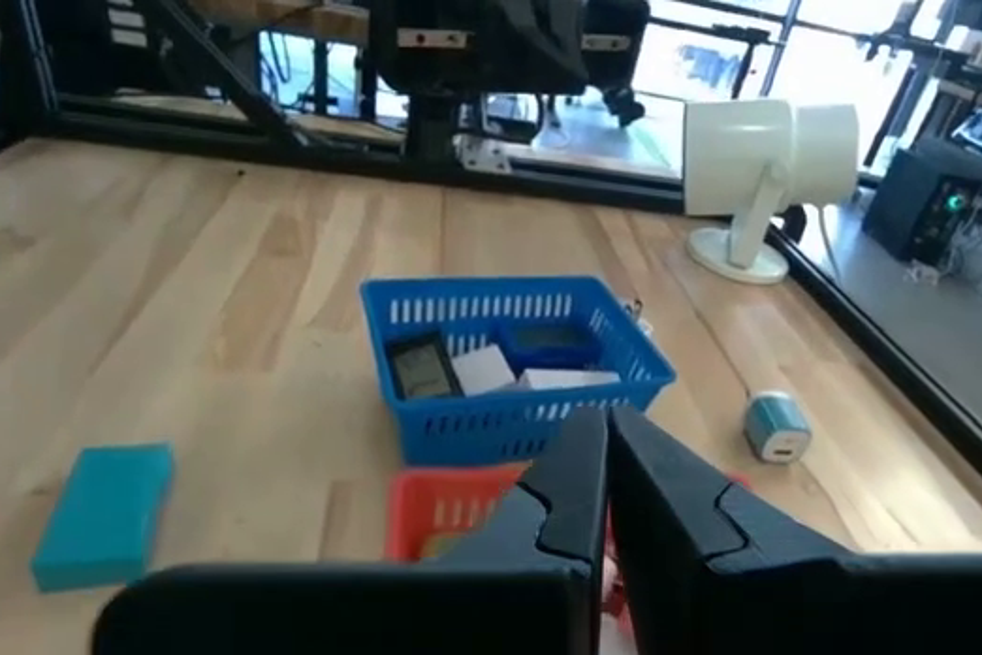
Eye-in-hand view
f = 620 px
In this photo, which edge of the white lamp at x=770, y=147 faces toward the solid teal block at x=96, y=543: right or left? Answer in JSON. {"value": "left"}
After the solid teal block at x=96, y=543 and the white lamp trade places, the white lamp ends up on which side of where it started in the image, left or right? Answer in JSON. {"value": "left"}
